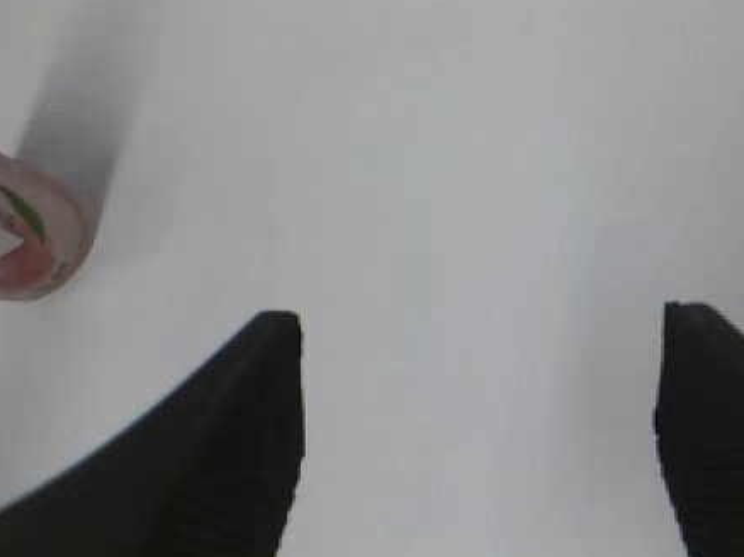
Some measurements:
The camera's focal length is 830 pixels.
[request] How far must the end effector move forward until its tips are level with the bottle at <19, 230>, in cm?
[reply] About 21.5 centimeters, forward only.
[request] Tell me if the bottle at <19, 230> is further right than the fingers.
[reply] no
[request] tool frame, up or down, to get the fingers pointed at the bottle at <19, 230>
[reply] Move the gripper down.
